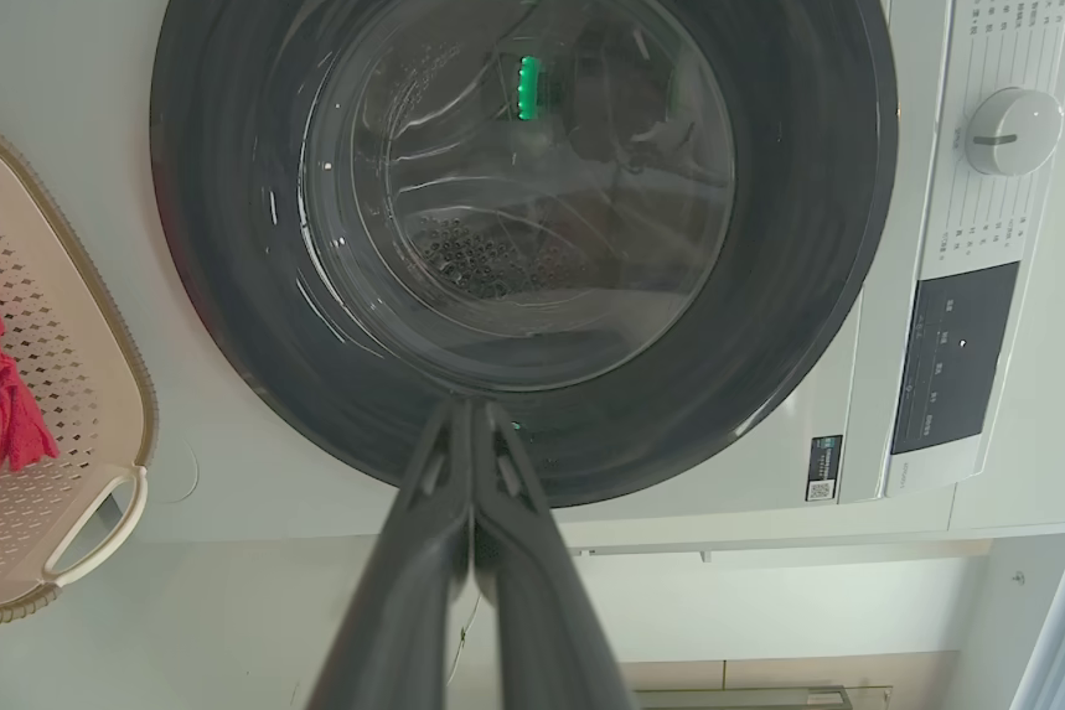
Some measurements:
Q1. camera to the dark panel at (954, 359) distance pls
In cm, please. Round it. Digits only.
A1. 41

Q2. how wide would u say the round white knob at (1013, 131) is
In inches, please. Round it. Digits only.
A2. 2

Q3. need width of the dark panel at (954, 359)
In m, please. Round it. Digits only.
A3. 0.06

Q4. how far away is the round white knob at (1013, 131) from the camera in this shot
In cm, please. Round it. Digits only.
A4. 34

